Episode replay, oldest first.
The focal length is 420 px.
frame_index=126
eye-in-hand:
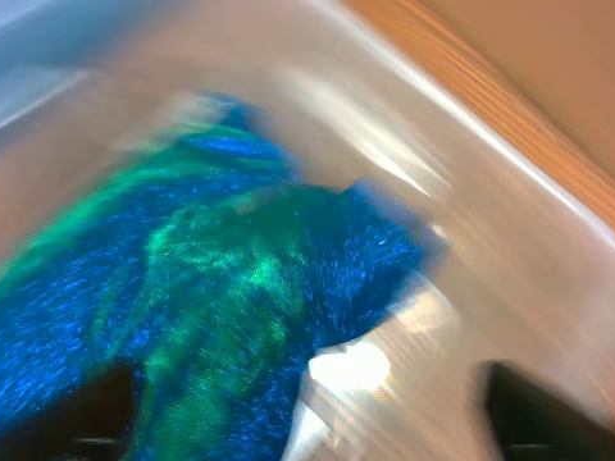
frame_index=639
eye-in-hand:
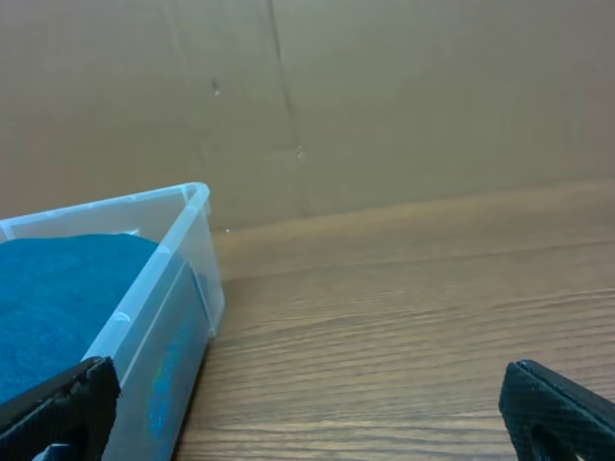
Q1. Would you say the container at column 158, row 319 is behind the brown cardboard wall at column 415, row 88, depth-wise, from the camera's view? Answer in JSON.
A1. {"answer": false}

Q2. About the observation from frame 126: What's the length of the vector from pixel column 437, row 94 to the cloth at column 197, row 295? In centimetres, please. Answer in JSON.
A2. {"answer_cm": 26.1}

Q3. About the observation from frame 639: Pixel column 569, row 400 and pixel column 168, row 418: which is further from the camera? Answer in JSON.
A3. {"answer": "pixel column 168, row 418"}

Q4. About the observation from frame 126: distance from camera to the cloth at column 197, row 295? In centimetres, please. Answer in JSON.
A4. {"answer_cm": 22.5}

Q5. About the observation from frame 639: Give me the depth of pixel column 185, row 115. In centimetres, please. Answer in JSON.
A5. {"answer_cm": 61.4}

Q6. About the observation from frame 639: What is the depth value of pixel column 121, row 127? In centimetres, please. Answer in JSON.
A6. {"answer_cm": 63.0}

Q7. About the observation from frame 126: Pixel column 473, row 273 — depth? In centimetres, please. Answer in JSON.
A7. {"answer_cm": 30.6}

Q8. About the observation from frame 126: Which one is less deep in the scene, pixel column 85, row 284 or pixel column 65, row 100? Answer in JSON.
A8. {"answer": "pixel column 85, row 284"}

